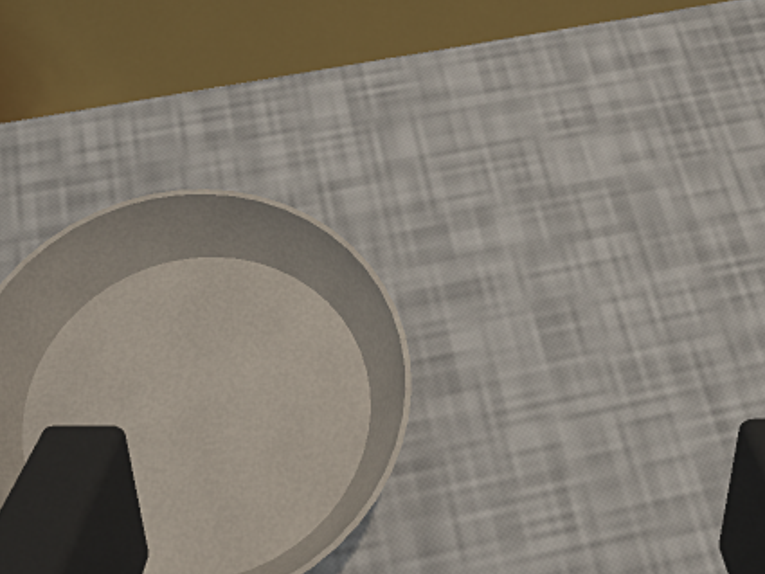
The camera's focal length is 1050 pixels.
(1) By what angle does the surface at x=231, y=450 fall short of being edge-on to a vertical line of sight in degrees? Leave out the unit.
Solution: 90
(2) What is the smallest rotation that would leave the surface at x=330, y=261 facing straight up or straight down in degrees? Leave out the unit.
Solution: 61
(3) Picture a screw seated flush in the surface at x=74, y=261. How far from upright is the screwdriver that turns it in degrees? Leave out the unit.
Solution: 61
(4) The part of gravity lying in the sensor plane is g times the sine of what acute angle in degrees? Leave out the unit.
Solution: 27
